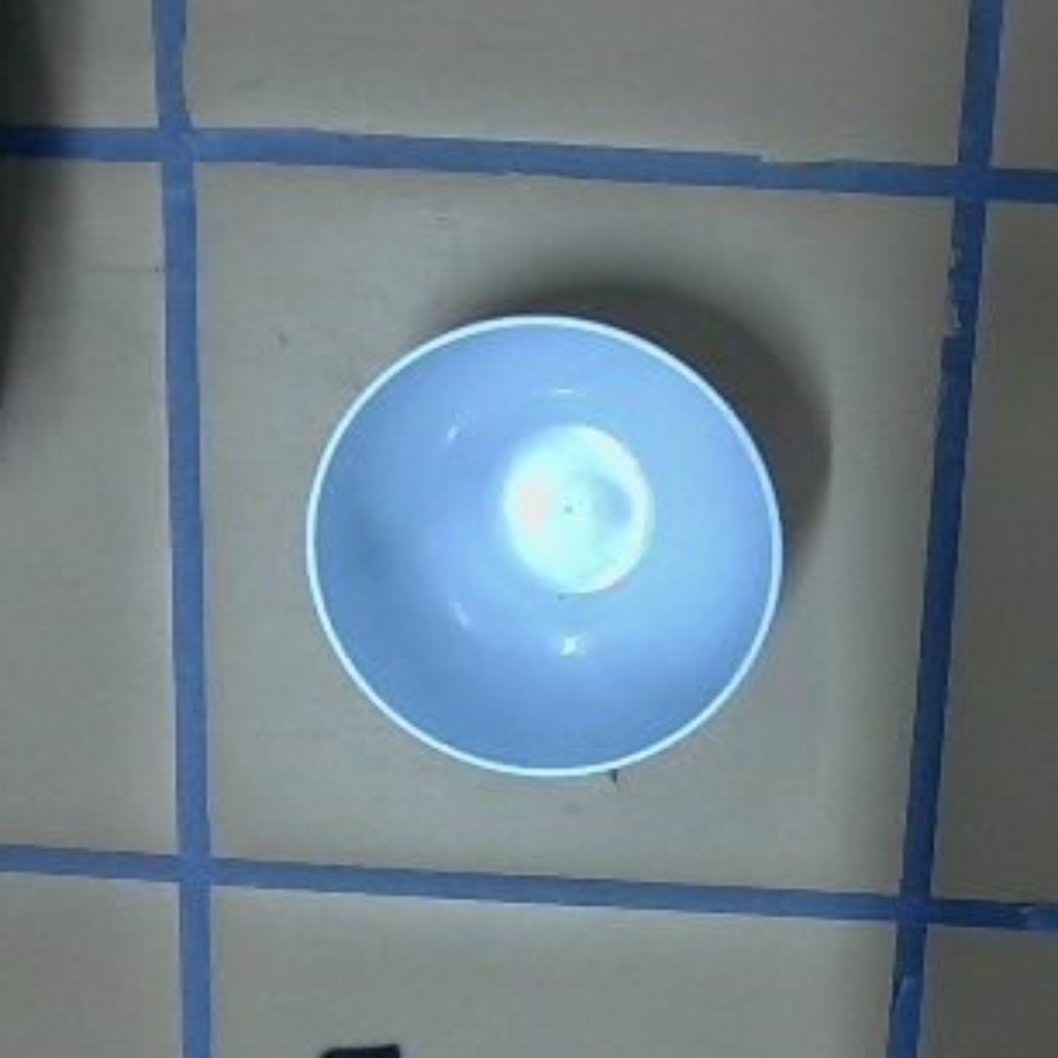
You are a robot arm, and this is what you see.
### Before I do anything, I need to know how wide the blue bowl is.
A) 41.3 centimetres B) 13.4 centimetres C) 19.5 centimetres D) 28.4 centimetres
B

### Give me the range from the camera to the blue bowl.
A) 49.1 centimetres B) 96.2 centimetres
A

